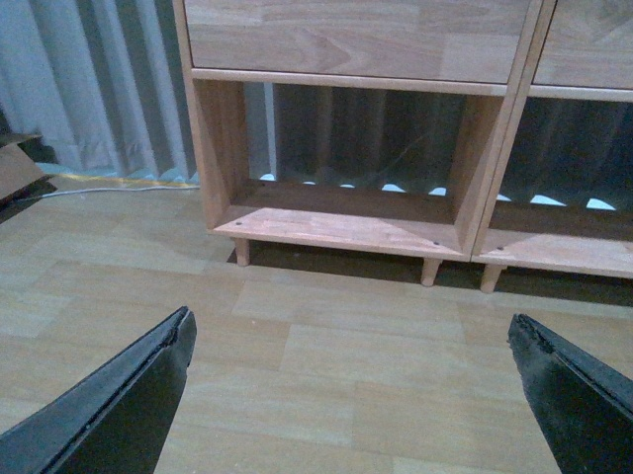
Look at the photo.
- point (112, 292) distance from point (179, 386) (millimetres): 903
- point (112, 292) depth estimate (millimetres): 884
- point (350, 440) → point (496, 78) length (millimetres): 637
- distance camera to point (496, 78) (millimetres): 653
